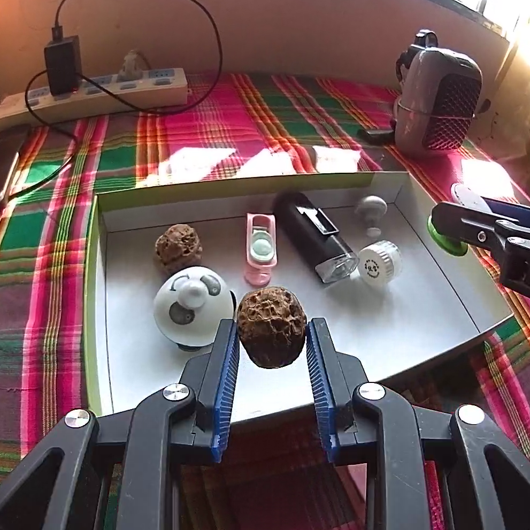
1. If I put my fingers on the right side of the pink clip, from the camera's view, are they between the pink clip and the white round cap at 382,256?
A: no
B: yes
B
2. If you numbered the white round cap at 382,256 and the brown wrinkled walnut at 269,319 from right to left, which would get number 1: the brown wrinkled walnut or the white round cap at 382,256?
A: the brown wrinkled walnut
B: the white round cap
B
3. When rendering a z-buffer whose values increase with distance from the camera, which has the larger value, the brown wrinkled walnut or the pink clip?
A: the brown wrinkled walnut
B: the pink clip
B
